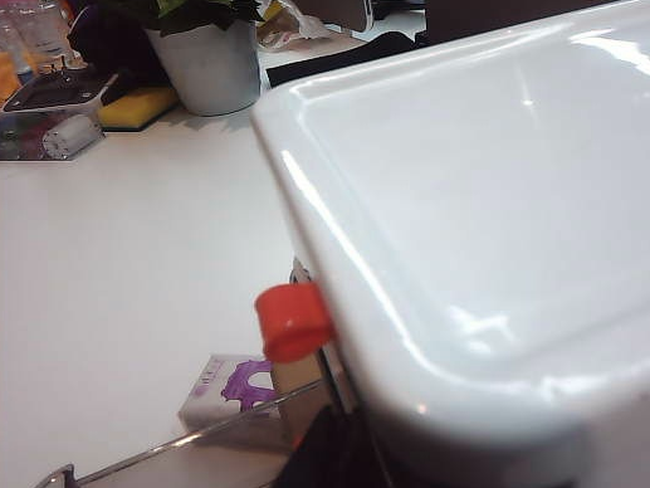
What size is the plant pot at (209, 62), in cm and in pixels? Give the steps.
Actual span: about 12.7 cm
Edge pixels: (168, 74), (257, 65)
Span in pixels = sqrt((257 - 168)^2 + (74 - 65)^2) = 89 px
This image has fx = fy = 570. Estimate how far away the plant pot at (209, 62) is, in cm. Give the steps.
Distance = focal length * actual span / span in pixels = 570 * 12.7 / 89 = 81.3 cm
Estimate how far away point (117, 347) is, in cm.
45.0
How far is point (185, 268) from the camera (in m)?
0.530
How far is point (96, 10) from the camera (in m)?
0.931
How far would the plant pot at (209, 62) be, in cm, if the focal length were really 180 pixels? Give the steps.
Distance = focal length * actual span / span in pixels = 180 * 12.7 / 89 = 25.7 cm
